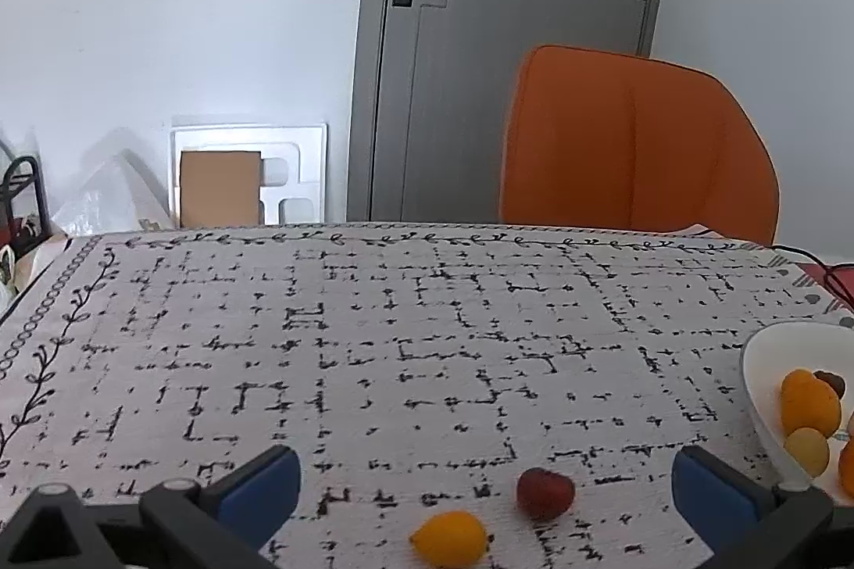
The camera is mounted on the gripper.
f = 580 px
If you stood behind the lens, would the orange chair at column 640, row 144 be on your right compared to the small yellow-orange fruit at column 450, row 540?
yes
To close the gap between the orange chair at column 640, row 144 and the small yellow-orange fruit at column 450, row 540 by moving only the small yellow-orange fruit at column 450, row 540, which way should the arm slide it in the image, right or left?
right
If I tell someone to run a cable straight from the camera to one object, which needs more cable, the orange chair at column 640, row 144 or the small yellow-orange fruit at column 450, row 540?
the orange chair
With only the camera's flash lighting them and equally reflective surfaces, which should I tell someone will look dimmer, the small yellow-orange fruit at column 450, row 540 or the orange chair at column 640, row 144?
the orange chair
Working up from the photo's lower edge, would the small yellow-orange fruit at column 450, row 540 be met later than the orange chair at column 640, row 144?
no
